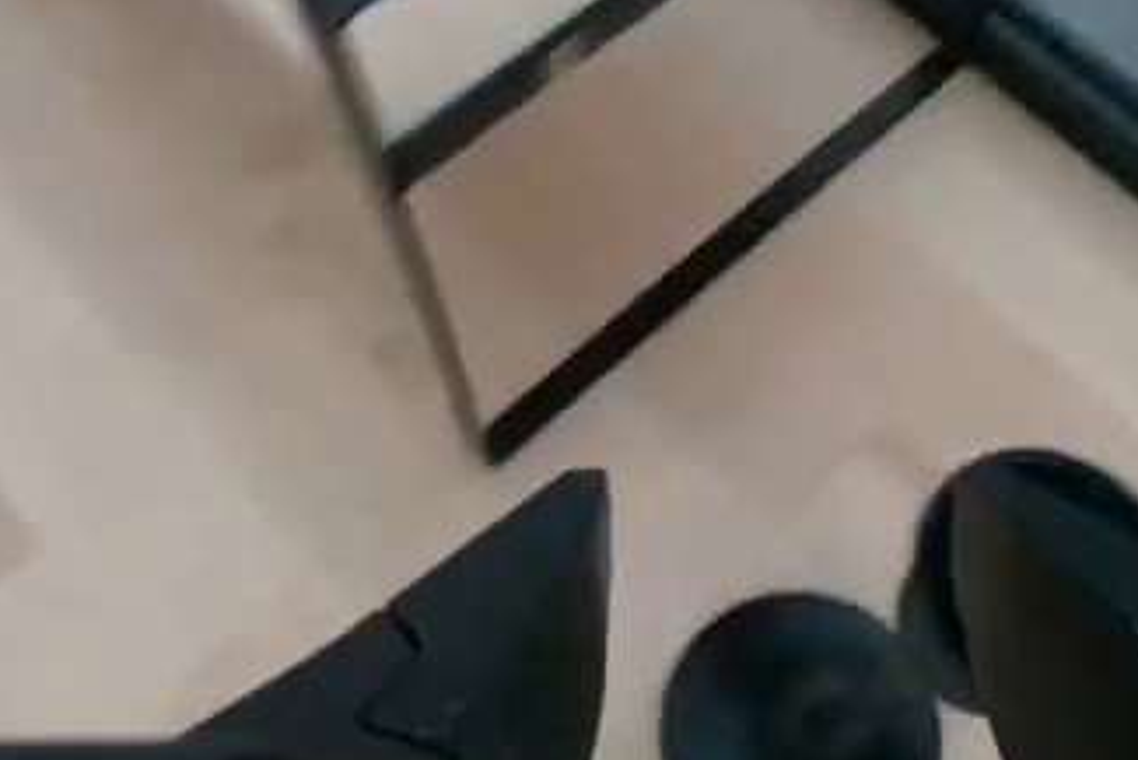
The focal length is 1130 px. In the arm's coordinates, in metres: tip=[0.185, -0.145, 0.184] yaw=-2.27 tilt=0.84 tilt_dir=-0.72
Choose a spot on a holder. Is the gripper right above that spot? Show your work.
Holder: at (807, 726)
Going straight down, the gripper lands at: (702, 753)
Offset right in the image ~ 0.026 m
Offset up in the image ~ 0.006 m
Image right, in the arm's axes = (cos(yaw), sin(yaw)) = (cos(-2.27), sin(-2.27)) = (-0.644, -0.765)
Image up, in the arm's axes = (-sin(yaw), cos(yaw)) = (0.765, -0.644)
Move = offset right * image right + offset up * image up = 0.026 * (-0.644, -0.765) + 0.006 * (0.765, -0.644) = (-0.012, -0.024) m
Target = tip + move = (0.185, -0.145) + (-0.012, -0.024) = (0.173, -0.169) m
Distance to move = sqrt((-0.012)**2 + (-0.024)**2) = 0.027 m
Lined up (within 0.02 m)? 0.027 >= 0.02, so no
